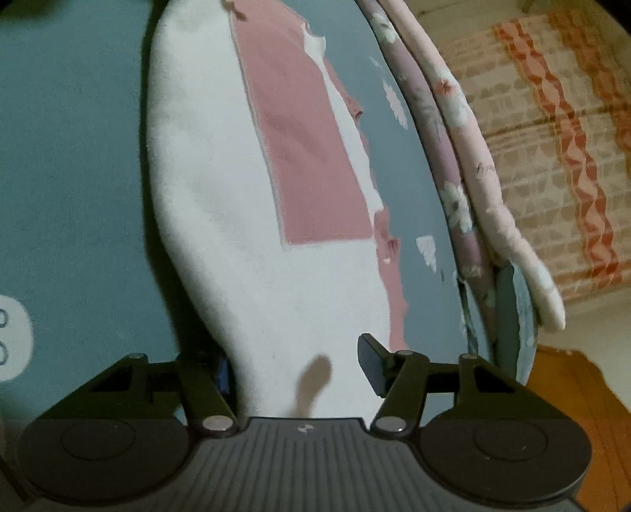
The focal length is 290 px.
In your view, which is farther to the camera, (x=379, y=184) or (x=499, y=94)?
(x=499, y=94)

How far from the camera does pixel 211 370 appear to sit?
92 mm

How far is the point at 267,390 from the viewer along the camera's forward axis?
0.12m

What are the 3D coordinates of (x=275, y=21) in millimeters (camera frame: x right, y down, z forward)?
(-32, -256, 219)

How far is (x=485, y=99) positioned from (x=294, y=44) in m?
2.37

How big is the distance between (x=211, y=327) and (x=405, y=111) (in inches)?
32.86

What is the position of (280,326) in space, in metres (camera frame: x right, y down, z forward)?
(-0.013, 0.026, 0.140)

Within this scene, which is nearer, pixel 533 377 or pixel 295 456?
pixel 295 456

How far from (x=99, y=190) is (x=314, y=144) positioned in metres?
0.16

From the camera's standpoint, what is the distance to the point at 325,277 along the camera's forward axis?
187 mm

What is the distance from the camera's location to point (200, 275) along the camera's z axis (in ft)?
0.40

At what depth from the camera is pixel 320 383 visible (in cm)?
15.3

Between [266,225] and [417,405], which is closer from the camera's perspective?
[417,405]

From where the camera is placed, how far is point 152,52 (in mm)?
122

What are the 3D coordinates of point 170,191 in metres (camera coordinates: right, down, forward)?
(-0.062, -0.036, 0.120)

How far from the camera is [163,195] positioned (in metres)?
0.12

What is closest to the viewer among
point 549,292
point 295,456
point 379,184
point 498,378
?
point 295,456

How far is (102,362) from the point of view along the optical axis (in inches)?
3.54

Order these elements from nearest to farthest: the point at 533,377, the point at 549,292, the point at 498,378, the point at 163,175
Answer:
the point at 498,378
the point at 163,175
the point at 549,292
the point at 533,377

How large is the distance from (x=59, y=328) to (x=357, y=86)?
0.51m

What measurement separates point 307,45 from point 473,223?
736 millimetres

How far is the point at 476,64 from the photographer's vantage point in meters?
1.70

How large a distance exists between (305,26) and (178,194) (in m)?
0.32
